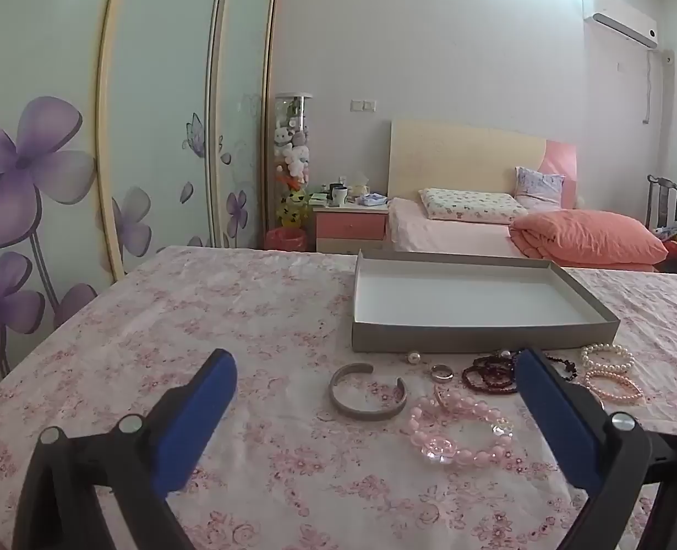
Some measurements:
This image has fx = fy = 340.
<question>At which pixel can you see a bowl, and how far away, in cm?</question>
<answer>not in frame</answer>
